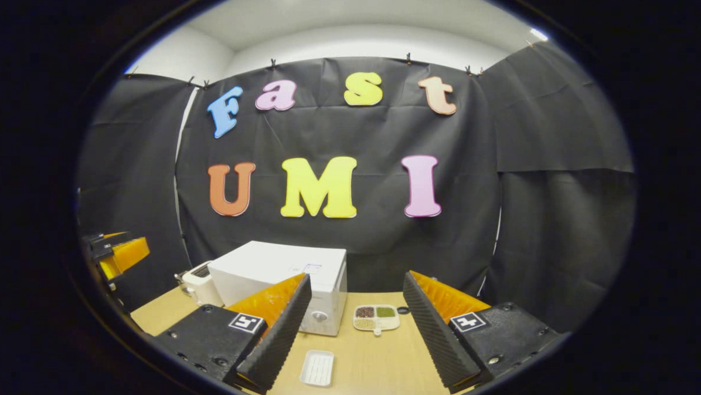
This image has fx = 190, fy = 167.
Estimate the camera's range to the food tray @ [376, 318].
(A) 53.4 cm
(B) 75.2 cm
A

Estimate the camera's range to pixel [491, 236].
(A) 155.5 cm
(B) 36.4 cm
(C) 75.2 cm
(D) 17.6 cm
C

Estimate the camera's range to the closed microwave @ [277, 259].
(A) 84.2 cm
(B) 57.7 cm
B

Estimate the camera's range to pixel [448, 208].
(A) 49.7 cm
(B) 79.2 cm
B

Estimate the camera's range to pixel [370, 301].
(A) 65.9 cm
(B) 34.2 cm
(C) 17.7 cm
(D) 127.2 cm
A

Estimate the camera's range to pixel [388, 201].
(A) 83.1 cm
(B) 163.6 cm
A

